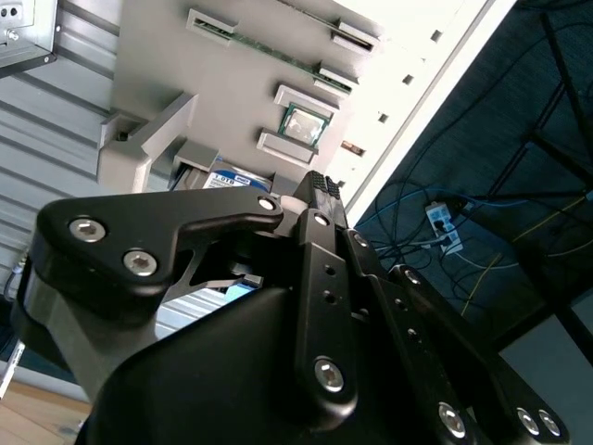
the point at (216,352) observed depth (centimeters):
6.5
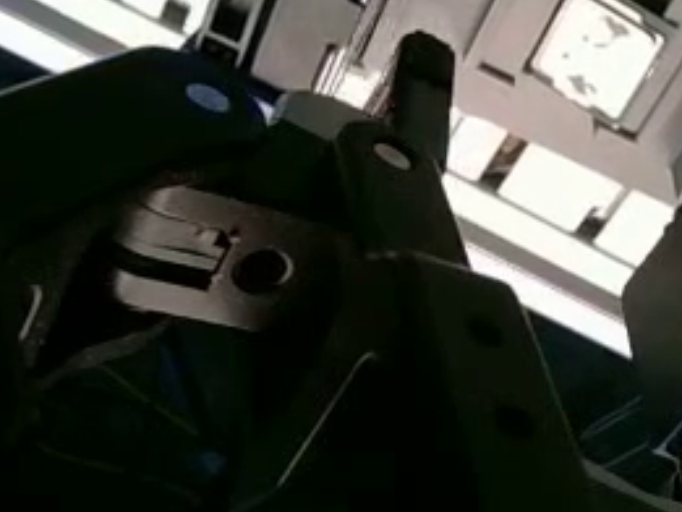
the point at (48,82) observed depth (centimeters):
10.2
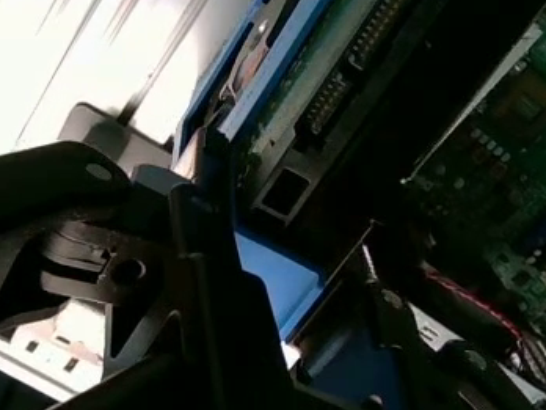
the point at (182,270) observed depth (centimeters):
9.6
